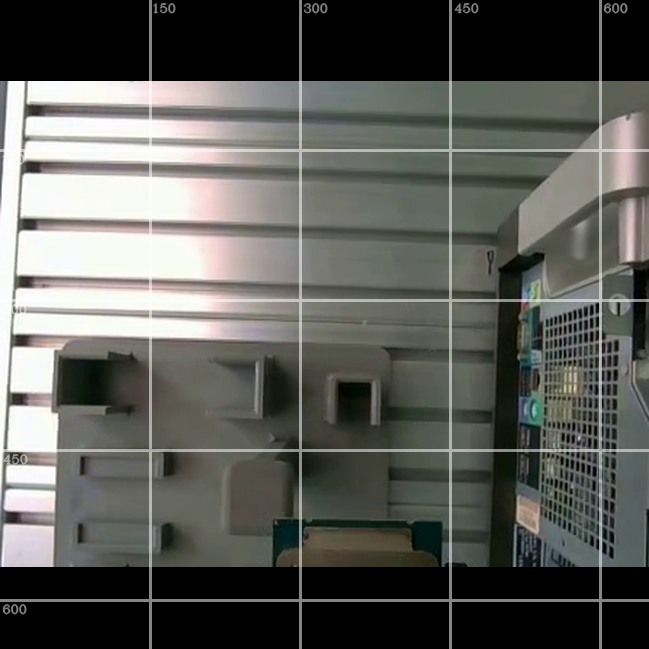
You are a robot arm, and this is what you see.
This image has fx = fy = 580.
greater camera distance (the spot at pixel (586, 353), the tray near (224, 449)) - The tray near (224, 449)
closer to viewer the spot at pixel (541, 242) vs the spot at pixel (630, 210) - The spot at pixel (630, 210)
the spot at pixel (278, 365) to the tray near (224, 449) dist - 65 millimeters
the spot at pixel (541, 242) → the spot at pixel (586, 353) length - 68 millimeters
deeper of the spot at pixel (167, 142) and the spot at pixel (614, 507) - The spot at pixel (167, 142)
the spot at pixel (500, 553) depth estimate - 354 millimeters
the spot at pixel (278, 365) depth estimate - 379 millimeters
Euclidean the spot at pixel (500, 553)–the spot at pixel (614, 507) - 140 millimeters
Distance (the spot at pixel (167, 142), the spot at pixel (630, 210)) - 297 millimeters
